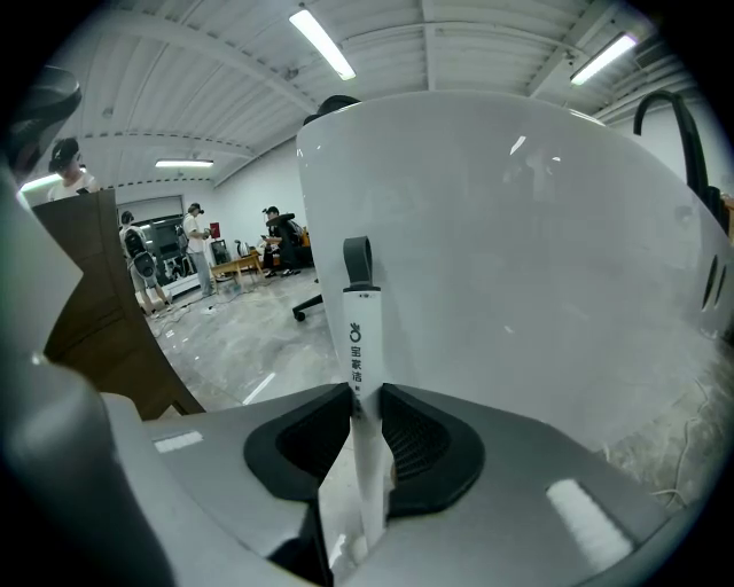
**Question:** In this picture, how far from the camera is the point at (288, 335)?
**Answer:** approx. 89 centimetres

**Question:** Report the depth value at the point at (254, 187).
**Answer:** approx. 316 centimetres

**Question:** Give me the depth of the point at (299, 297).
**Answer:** approx. 147 centimetres

